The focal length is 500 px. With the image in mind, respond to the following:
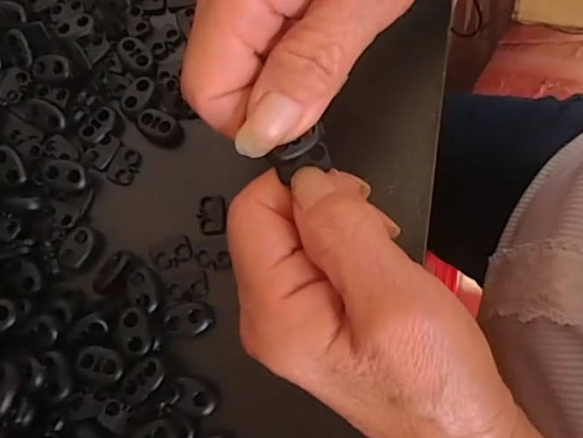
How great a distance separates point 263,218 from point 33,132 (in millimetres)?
158

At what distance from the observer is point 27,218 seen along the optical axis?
236 millimetres

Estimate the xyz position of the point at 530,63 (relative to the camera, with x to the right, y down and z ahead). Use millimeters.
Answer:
(288, -187, 606)

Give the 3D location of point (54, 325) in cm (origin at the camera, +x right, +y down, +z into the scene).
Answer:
(-10.1, 4.5, 21.5)

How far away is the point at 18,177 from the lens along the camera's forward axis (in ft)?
0.787

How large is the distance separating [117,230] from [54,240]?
28 millimetres

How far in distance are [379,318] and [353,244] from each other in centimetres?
2.1

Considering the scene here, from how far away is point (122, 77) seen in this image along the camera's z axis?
255mm

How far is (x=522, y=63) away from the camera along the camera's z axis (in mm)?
609

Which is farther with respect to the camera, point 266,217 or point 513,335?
point 513,335

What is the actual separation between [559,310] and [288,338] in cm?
20.3

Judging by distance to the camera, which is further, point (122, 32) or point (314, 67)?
point (122, 32)

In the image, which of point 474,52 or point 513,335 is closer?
point 513,335

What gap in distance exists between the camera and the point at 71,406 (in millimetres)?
208

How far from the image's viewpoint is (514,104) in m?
0.465

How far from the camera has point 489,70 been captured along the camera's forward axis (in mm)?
644

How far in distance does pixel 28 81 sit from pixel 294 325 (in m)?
0.202

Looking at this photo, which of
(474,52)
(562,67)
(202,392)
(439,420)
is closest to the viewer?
(439,420)

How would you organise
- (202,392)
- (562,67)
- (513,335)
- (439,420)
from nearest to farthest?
(439,420), (202,392), (513,335), (562,67)

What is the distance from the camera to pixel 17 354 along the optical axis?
0.209 meters

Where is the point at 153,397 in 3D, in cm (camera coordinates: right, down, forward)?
(-5.6, 7.2, 20.4)

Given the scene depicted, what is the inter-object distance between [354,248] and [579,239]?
0.213 meters

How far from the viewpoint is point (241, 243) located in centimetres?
15.3
